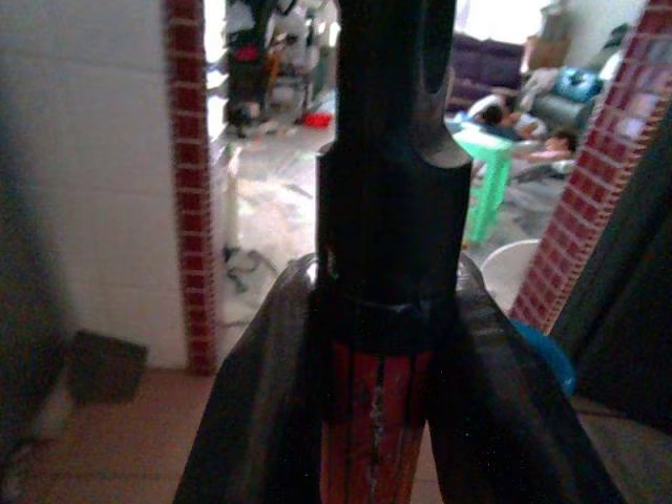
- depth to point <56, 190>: 32.7 inches
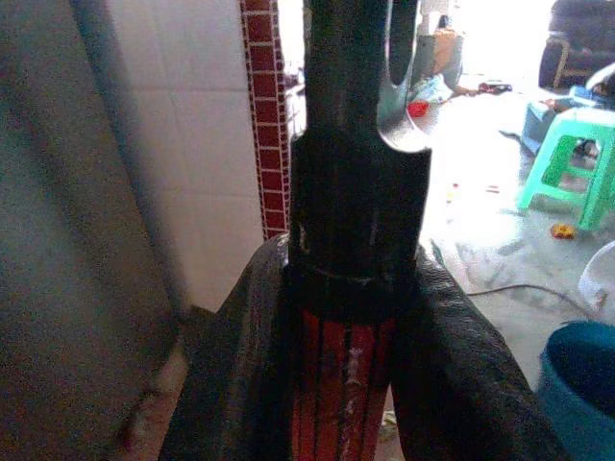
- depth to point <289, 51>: 28.6 inches
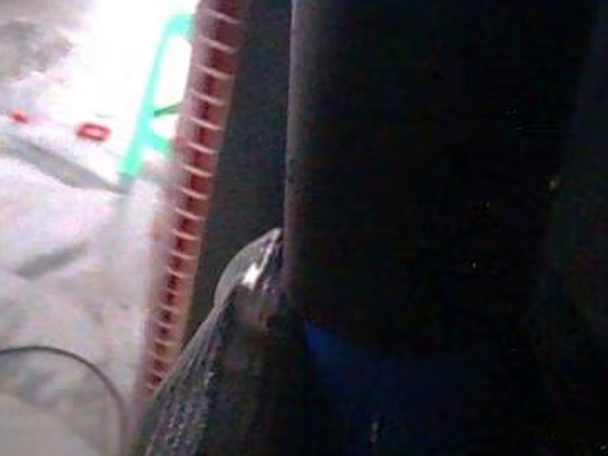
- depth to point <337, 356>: 2.6 inches
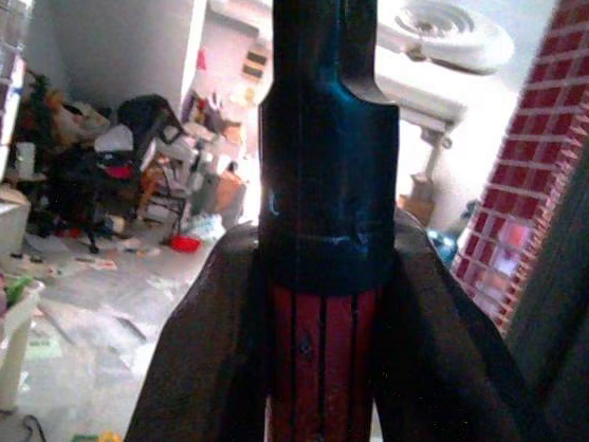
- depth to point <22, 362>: 47.1 inches
